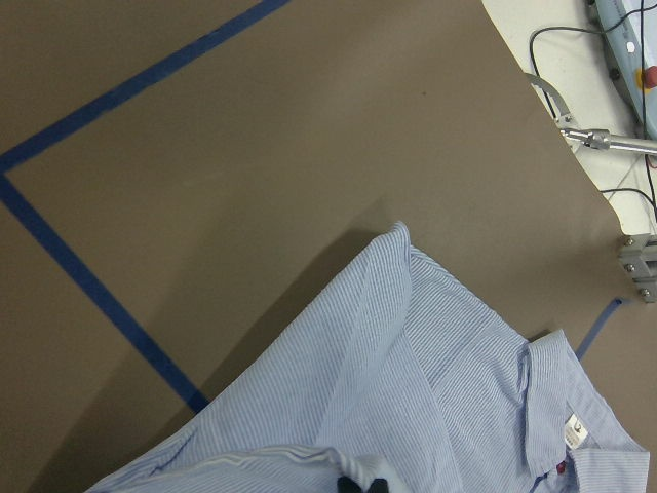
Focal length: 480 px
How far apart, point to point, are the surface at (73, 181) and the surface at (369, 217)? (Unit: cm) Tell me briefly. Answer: As the crow flies, the surface at (73, 181) to the surface at (369, 217) is 19.8 cm.
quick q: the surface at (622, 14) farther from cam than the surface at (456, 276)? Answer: Yes
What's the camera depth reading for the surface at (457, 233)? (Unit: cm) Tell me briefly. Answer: The camera is separated from the surface at (457, 233) by 39.6 cm.
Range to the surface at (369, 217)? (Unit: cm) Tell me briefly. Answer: The distance between the lens and the surface at (369, 217) is 36.1 cm.
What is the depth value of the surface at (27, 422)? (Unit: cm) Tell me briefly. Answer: In camera coordinates, the surface at (27, 422) has a depth of 25.0 cm.
